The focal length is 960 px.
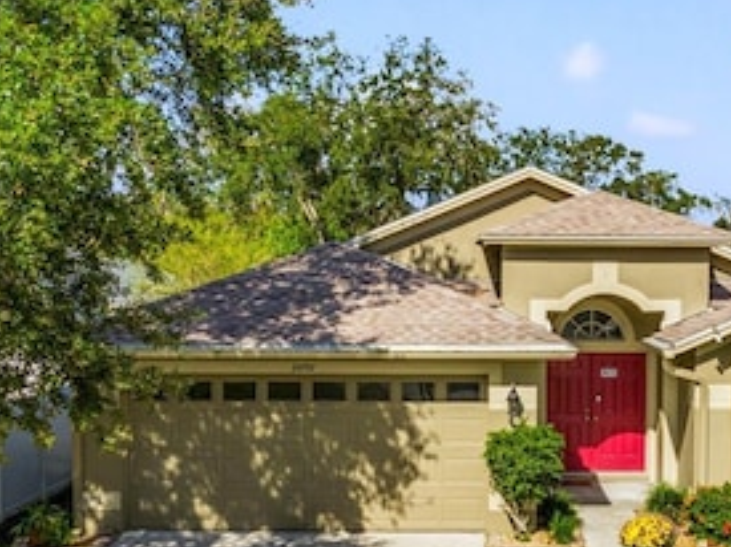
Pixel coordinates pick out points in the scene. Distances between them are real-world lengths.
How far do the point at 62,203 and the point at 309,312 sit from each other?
25.2ft

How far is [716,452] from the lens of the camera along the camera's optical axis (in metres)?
14.8

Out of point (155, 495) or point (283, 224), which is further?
point (283, 224)

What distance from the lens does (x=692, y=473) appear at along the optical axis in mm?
15350

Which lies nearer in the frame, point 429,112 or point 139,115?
point 139,115

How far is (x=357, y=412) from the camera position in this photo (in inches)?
589

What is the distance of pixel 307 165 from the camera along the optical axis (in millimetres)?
35478

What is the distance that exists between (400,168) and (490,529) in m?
22.7

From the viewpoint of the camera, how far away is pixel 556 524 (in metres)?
13.8

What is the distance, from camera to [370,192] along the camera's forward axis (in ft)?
117

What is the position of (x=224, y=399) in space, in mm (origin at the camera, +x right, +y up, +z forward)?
(-2148, -1991, 15079)

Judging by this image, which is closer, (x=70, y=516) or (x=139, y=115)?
(x=139, y=115)

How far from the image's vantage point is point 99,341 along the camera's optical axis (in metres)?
9.76

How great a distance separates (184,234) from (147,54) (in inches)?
78.0

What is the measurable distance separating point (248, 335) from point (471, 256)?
6.86 metres

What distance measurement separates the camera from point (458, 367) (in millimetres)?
14815

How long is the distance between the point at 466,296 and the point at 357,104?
1946 cm

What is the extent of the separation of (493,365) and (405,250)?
20.3 ft

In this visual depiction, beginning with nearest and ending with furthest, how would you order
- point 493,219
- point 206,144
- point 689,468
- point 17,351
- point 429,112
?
point 17,351
point 206,144
point 689,468
point 493,219
point 429,112

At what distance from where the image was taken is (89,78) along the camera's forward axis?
8.49 metres

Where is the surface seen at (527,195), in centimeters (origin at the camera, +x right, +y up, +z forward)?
(352, 165, 2066)

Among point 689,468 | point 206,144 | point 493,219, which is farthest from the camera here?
point 493,219

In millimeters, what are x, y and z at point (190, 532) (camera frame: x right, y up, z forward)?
(-2695, -4047, 14934)
